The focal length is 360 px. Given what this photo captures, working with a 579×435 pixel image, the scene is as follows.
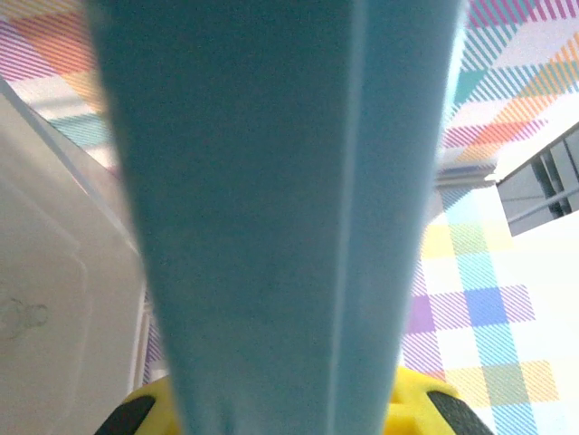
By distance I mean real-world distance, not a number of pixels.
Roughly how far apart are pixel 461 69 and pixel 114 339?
604 mm

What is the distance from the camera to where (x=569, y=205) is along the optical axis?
94.83 inches

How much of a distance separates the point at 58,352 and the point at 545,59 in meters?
0.762

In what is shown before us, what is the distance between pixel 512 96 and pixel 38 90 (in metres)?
0.754

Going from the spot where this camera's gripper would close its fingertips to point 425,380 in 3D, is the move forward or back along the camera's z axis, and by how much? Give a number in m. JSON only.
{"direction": "back", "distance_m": 0.027}

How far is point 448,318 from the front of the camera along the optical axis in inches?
33.95

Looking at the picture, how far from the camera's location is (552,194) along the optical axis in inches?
98.99

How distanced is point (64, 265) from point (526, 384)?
96.4cm

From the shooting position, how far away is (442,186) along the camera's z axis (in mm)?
946

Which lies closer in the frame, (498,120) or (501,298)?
(498,120)

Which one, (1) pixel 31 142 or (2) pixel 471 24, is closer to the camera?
(1) pixel 31 142

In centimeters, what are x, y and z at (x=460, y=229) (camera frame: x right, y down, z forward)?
(45.9, 2.8, 92.3)

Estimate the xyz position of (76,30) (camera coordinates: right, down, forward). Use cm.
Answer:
(-23.7, -21.5, 40.1)

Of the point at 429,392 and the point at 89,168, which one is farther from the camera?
the point at 89,168

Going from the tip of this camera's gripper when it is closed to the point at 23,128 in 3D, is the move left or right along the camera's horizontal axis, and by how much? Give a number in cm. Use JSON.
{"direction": "left", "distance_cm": 19.5}

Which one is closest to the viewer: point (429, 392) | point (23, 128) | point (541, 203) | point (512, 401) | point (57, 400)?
point (429, 392)

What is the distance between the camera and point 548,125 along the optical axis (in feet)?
2.428

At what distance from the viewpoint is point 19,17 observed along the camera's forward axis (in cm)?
37.9

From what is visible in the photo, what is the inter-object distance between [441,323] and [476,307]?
0.096 meters

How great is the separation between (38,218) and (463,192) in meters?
0.948

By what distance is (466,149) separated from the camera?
0.812 m

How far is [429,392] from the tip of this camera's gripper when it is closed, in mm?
40

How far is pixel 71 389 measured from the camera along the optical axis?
364 mm

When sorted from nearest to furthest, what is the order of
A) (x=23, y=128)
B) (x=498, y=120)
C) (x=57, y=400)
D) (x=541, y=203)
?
(x=23, y=128) → (x=57, y=400) → (x=498, y=120) → (x=541, y=203)

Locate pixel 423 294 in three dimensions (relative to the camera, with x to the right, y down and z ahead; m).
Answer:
(0.348, 0.187, 0.883)

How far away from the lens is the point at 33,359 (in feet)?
1.200

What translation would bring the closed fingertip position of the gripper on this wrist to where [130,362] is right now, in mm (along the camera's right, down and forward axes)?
(-167, 120, 289)
